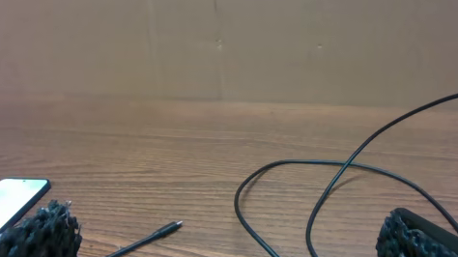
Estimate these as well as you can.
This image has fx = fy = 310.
Give me the depth of the phone at 1,206. Round it.
0.38 meters.
How far must the arm move sideways so the gripper is aligned with the phone at 1,206? Round it.
Left: 0.29 meters.
